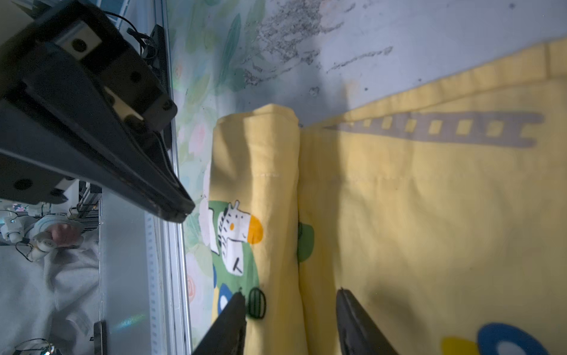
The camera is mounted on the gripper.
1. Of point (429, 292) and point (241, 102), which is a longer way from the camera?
point (241, 102)
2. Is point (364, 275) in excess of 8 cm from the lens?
yes
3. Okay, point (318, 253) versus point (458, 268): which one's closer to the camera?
point (458, 268)
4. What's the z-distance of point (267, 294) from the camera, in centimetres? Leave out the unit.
9.7
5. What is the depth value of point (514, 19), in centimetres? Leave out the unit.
8.4
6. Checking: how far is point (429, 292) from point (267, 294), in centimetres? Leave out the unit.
7.5
